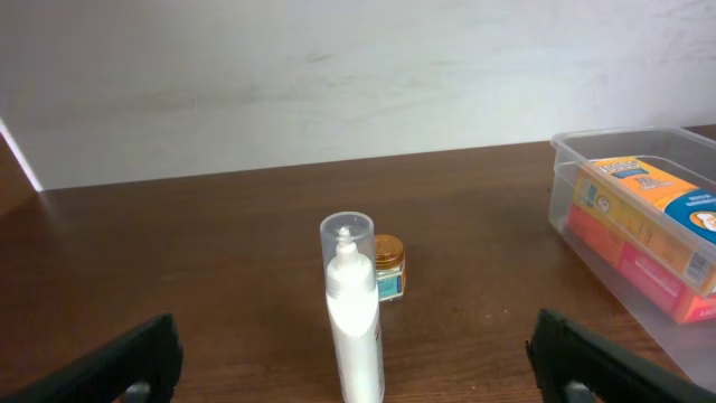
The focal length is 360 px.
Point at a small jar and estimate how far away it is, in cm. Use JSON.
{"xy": [388, 245], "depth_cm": 31.8}
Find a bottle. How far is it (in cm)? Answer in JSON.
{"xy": [347, 227], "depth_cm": 19.2}
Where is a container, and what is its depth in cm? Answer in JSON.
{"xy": [644, 246], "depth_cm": 27.6}
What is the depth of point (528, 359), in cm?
27.1
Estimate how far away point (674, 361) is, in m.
0.260
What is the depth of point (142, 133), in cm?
59.6
